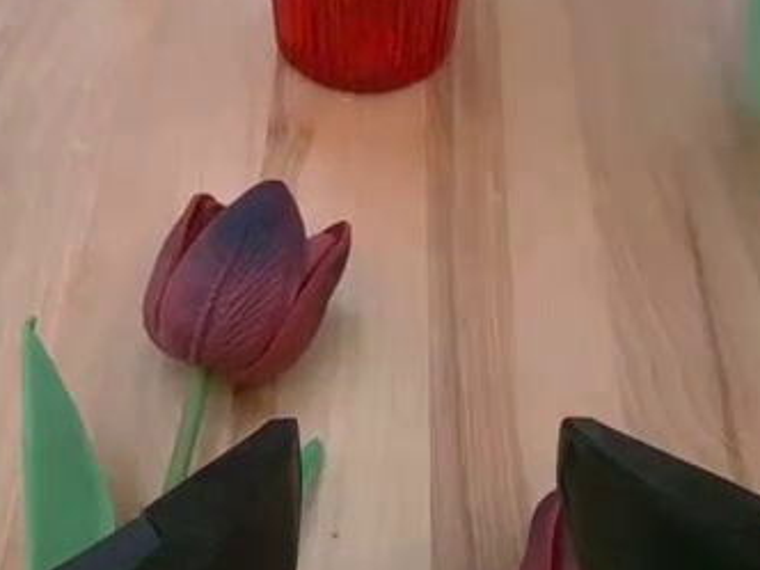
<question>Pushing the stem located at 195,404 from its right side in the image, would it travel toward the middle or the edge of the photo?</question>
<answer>the edge</answer>
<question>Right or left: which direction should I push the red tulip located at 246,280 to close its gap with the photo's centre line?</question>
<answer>right</answer>
